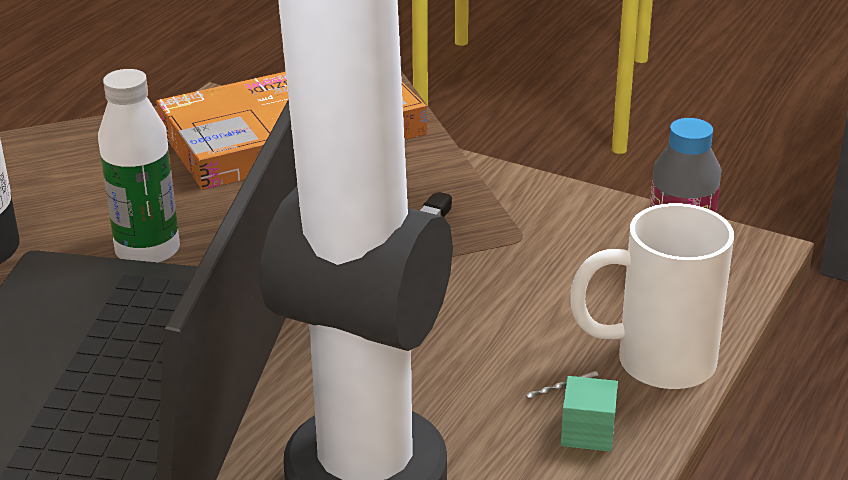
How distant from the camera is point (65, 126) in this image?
1.27 metres

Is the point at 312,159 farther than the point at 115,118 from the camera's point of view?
No

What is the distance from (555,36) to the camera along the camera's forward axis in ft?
10.27

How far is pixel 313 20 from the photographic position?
0.68m

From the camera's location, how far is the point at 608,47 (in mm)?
3083

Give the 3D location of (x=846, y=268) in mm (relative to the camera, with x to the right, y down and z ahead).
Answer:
(680, 46, 2353)

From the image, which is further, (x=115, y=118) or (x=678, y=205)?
(x=115, y=118)

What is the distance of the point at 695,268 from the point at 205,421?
0.32 meters

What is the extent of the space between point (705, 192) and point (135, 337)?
1.357ft

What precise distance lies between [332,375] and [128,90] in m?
0.32

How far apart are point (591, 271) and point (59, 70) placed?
7.436 feet

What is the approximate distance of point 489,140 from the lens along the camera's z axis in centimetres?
276.0

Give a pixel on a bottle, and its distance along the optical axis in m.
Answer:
[137,171], 1.050 m

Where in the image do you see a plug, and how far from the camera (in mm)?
(438,204), 1136 mm

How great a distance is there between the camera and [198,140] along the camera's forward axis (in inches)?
46.86

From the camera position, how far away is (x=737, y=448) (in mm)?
2039

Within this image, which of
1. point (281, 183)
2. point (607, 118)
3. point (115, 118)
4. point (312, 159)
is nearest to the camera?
point (312, 159)

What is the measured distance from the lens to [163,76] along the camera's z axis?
2987mm

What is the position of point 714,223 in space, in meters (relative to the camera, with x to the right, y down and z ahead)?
(0.190, -0.011, 0.958)
